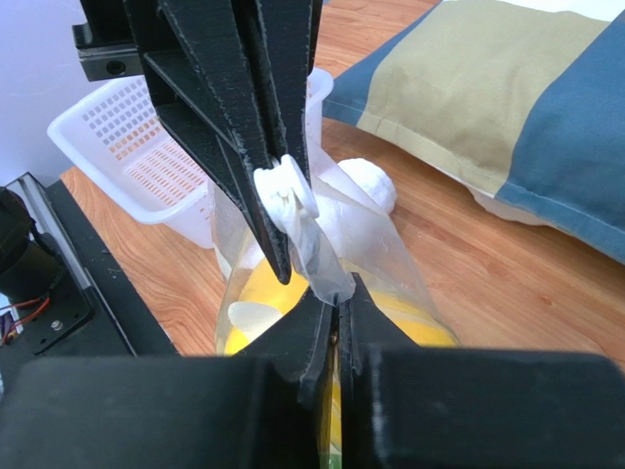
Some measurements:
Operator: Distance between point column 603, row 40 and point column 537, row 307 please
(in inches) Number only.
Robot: 8.6
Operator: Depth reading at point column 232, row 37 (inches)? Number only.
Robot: 3.9
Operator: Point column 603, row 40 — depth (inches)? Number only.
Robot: 12.3
